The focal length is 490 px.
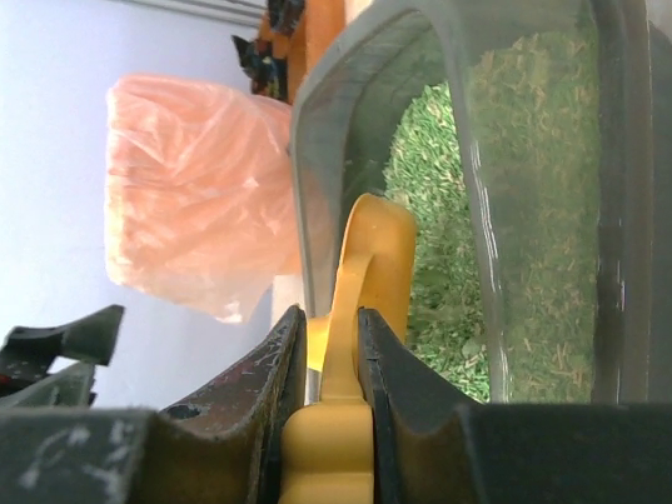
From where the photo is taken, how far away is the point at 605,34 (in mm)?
156

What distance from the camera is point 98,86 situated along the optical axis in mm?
850

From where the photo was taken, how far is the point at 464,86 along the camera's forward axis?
15.3cm

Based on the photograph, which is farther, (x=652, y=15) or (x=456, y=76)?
(x=652, y=15)

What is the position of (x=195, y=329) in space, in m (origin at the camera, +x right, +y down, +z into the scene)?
(-0.257, 0.142, 0.906)

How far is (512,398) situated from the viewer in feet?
0.508

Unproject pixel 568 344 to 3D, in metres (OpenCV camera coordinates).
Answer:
(0.075, 0.030, 0.155)

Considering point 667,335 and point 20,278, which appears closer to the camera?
point 667,335

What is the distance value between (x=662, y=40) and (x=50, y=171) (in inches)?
34.68

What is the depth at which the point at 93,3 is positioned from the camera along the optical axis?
0.846 meters

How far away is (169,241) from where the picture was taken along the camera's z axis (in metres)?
0.505

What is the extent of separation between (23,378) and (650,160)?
21.21 inches

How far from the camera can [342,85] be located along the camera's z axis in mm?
323

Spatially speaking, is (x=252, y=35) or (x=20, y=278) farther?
(x=252, y=35)

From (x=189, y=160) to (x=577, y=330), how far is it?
1.368ft

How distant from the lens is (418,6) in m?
0.174

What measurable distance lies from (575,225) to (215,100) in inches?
16.63
